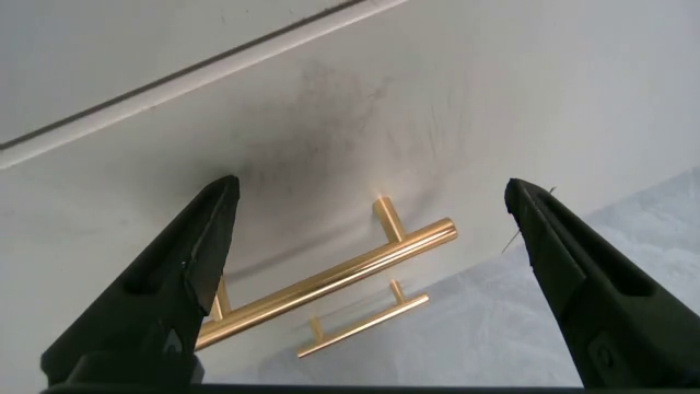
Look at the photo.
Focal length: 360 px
Tell me how far into the scene the surface at x=452, y=326 sits, measured from the camera.
about 566 millimetres
What's the z-distance of the surface at x=474, y=377 from the camera?
about 533 millimetres
what is distance of the surface at x=477, y=333 to the camera
about 558 millimetres
Let me know the depth of the surface at x=346, y=355.
about 575 millimetres
Tell me the distance from the camera to the surface at x=441, y=326.
about 569 millimetres
Tell me the distance from the camera to the surface at x=502, y=296.
about 575 millimetres
From where this photo was taken, how far away is the surface at x=523, y=337?
about 546 millimetres
How far are the surface at x=441, y=326 and the surface at x=523, y=337 from each other?
about 123 millimetres
